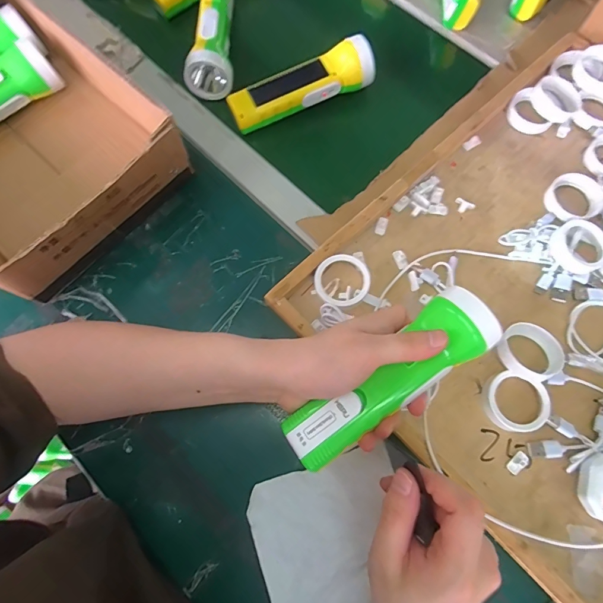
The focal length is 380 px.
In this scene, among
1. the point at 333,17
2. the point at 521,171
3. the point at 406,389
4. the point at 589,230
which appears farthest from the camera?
the point at 333,17

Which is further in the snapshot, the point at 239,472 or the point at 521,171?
the point at 521,171

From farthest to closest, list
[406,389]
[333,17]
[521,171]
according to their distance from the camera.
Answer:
[333,17] → [521,171] → [406,389]

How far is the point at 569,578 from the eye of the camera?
12.04 inches

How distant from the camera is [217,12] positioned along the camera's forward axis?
1.469ft

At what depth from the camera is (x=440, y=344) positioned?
0.852 ft

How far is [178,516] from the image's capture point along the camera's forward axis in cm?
33.0

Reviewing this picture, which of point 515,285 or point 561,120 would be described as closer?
point 515,285

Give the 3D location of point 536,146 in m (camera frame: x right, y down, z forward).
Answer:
(0.267, -0.176, 0.435)

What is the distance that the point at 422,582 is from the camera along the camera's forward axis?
221mm

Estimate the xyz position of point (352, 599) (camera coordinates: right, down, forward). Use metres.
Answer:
(0.041, 0.239, 0.306)

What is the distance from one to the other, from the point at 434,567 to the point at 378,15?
0.677m

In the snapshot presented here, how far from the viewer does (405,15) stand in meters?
0.545

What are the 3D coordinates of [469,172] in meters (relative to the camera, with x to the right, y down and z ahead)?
(0.185, -0.143, 0.422)

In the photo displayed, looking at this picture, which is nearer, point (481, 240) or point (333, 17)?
point (481, 240)

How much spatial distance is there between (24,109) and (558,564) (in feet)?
2.257

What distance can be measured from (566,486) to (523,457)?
4.7cm

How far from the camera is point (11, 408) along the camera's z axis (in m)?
0.257

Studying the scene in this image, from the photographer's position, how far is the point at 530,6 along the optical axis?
0.482 meters

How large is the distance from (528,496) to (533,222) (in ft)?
0.867

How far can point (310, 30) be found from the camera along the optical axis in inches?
22.51

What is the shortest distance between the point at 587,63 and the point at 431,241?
295mm

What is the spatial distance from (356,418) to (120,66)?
19.10 inches
